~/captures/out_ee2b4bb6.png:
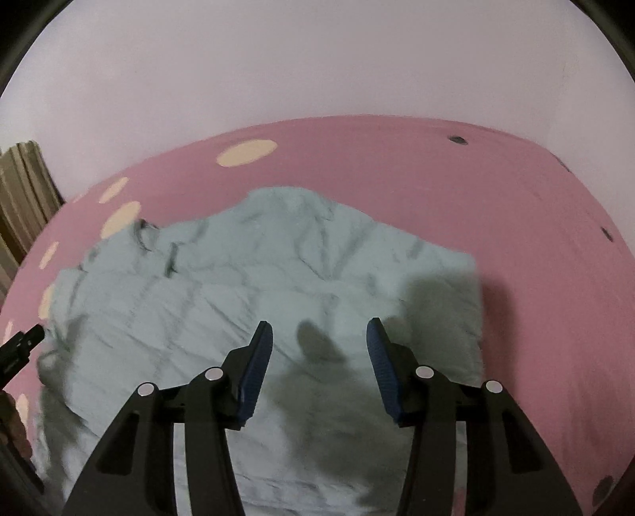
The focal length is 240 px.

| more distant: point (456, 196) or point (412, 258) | point (456, 196) |
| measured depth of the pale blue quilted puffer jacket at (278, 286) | 19.1 centimeters |
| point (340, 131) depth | 38.8 centimeters |
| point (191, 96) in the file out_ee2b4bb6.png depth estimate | 41.0 centimeters |
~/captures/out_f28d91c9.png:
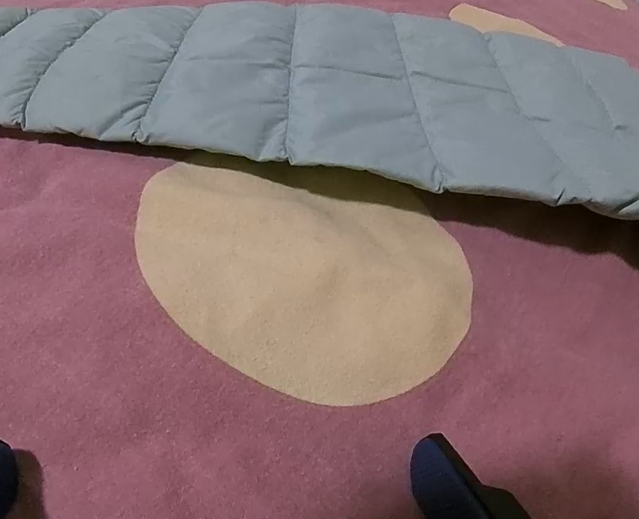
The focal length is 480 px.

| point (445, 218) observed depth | 16.1 centimeters |
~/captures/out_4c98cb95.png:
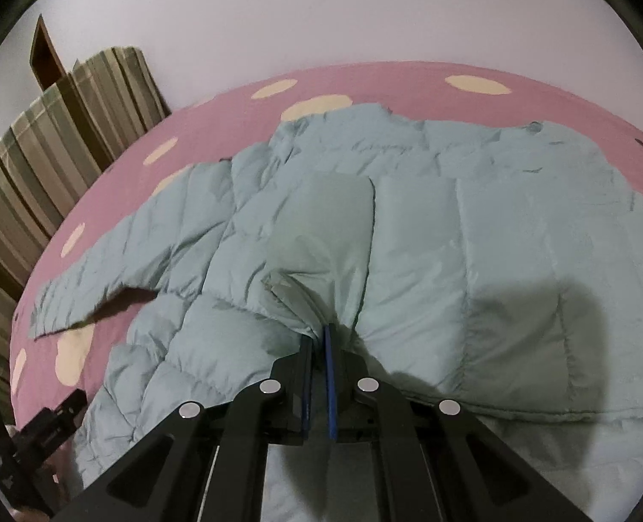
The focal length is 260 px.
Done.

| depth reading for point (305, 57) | 51.8 centimeters |
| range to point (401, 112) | 26.6 centimeters |
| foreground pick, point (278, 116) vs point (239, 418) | point (239, 418) |
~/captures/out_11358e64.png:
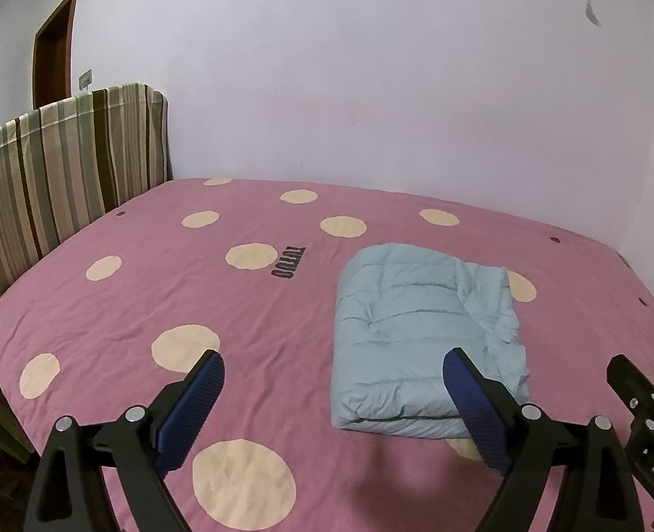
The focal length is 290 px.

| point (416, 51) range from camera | 65.0 centimeters |
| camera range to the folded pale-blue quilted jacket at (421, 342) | 27.9 centimeters |
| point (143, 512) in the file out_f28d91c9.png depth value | 8.8 centimeters |
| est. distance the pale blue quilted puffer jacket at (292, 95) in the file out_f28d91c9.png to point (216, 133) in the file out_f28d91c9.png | 3.8 centimeters |
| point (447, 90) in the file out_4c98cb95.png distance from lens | 28.4 centimeters |
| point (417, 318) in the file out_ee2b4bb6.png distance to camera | 15.5 centimeters |
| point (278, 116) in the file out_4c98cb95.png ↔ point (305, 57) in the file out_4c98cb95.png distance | 34.5 centimeters |
